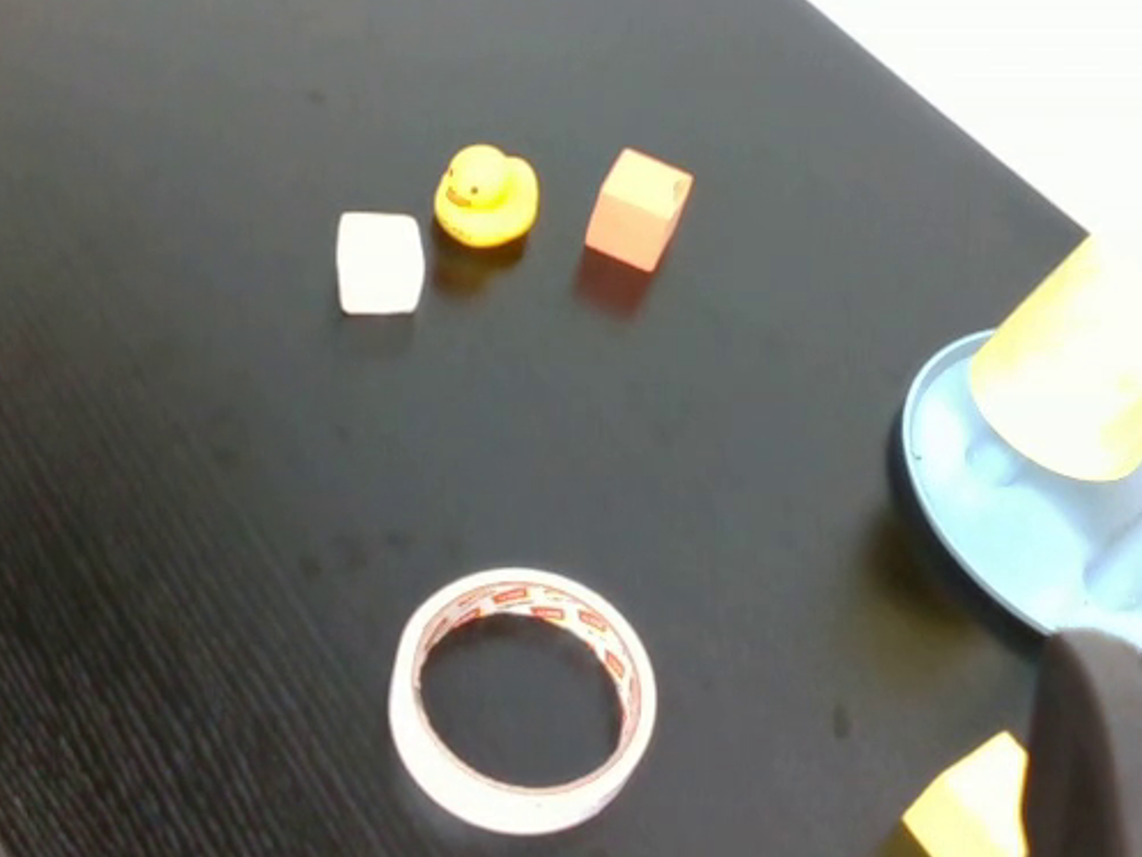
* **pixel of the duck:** (483, 196)
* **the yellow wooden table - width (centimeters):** not in view
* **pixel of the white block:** (377, 260)
